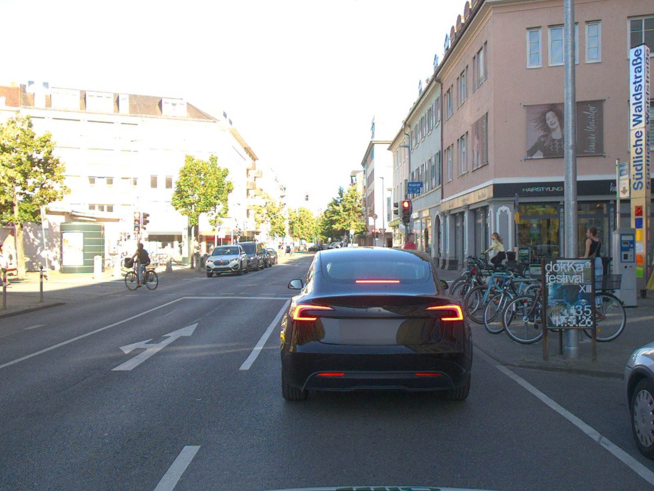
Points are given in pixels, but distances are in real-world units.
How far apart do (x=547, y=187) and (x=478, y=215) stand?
6067mm

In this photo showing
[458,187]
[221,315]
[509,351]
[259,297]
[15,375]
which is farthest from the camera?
[458,187]

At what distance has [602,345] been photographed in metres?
9.35

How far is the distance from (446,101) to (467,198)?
894 centimetres

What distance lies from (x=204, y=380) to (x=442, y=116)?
34.0 metres

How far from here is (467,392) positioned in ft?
20.5

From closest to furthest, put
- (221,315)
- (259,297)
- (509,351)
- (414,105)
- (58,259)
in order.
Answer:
(509,351) < (221,315) < (259,297) < (58,259) < (414,105)

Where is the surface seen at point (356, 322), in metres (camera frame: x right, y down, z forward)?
(0.26, 0.64, 5.74)

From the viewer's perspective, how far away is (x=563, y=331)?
8786mm

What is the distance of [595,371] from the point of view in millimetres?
7819

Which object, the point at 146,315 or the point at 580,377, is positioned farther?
the point at 146,315

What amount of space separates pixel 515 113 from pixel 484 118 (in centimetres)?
190

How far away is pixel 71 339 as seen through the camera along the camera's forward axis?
1140 centimetres

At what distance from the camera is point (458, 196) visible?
113 feet

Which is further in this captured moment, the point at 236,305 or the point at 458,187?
the point at 458,187

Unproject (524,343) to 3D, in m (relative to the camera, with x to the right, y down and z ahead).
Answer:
(2.97, 1.40, 9.84)

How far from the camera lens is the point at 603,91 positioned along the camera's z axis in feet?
84.1

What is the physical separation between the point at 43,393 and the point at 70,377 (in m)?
0.92

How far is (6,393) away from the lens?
7.05 meters

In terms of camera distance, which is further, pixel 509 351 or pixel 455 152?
pixel 455 152

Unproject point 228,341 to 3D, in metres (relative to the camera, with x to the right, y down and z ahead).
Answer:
(-1.53, 1.42, 10.35)

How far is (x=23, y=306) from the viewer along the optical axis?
17884mm

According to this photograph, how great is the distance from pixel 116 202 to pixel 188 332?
72972mm
